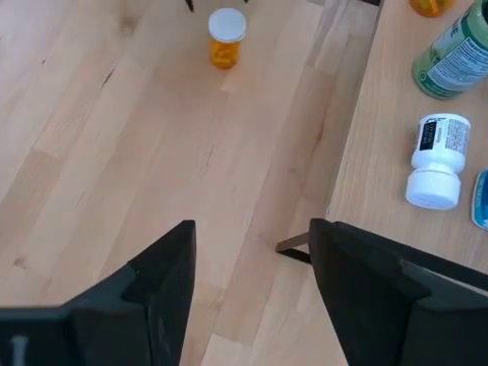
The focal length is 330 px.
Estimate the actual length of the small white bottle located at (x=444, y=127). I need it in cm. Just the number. 7.2
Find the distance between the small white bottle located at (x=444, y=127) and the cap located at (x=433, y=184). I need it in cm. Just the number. 4.4
